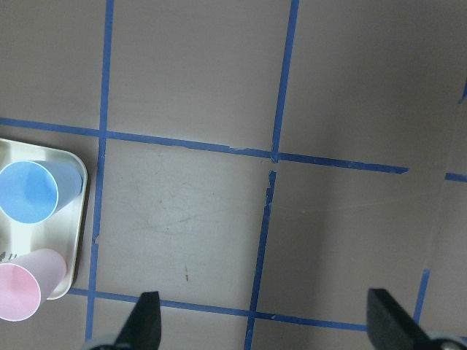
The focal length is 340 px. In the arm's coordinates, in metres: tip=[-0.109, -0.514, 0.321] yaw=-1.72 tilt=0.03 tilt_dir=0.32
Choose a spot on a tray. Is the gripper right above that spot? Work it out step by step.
Tray: pixel (57, 233)
Where the gripper would land: (249, 197)
Offset right in the image ≈ -0.279 m
Offset up in the image ≈ -0.047 m
Image right, in the arm's axes = (cos(yaw), sin(yaw)) = (cos(-1.72), sin(-1.72)) = (-0.149, -0.989)
Image up, in the arm's axes = (-sin(yaw), cos(yaw)) = (0.989, -0.149)
Move = offset right × image right + offset up × image up = -0.279 × (-0.149, -0.989) + (-0.047) × (0.989, -0.149) = (-0.005, 0.283) m
Target = tip + move = (-0.109, -0.514) + (-0.005, 0.283) = (-0.114, -0.231) m
Length of the move = √((-0.005)² + 0.283²) = 0.283 m
Lined up (within 0.02 m)? 0.283 ≥ 0.02, so no
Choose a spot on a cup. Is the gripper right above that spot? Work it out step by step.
Cup: pixel (42, 267)
Where the gripper would land: (249, 197)
Offset right in the image ≈ -0.272 m
Offset up in the image ≈ -0.079 m
Image right, in the arm's axes = (cos(yaw), sin(yaw)) = (cos(-1.72), sin(-1.72)) = (-0.149, -0.989)
Image up, in the arm's axes = (-sin(yaw), cos(yaw)) = (0.989, -0.149)
Move = offset right × image right + offset up × image up = -0.272 × (-0.149, -0.989) + (-0.079) × (0.989, -0.149) = (-0.038, 0.281) m
Target = tip + move = (-0.109, -0.514) + (-0.038, 0.281) = (-0.147, -0.233) m
Length of the move = √((-0.038)² + 0.281²) = 0.284 m
Lined up (within 0.02 m)? 0.284 ≥ 0.02, so no
